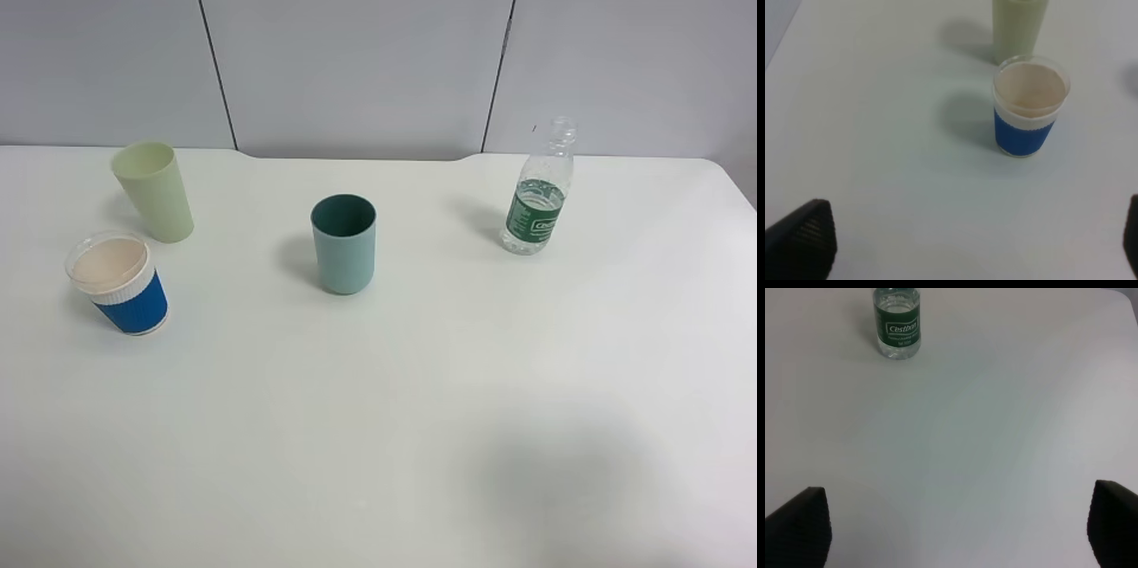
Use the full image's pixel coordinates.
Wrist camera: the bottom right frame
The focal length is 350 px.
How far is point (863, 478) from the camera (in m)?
0.35
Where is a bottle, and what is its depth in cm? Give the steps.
Location: (898, 329)
Opposite edges: (876, 324), (919, 323)
Size in pixels = √((919 − 876)² + (324 − 323)²) = 43 px
True size ≈ 5.1 cm
Depth = focal length × true size ÷ size in pixels = 350 × 5.1 ÷ 43 = 41.5 cm
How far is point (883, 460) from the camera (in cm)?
36.5
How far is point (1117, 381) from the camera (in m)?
0.47
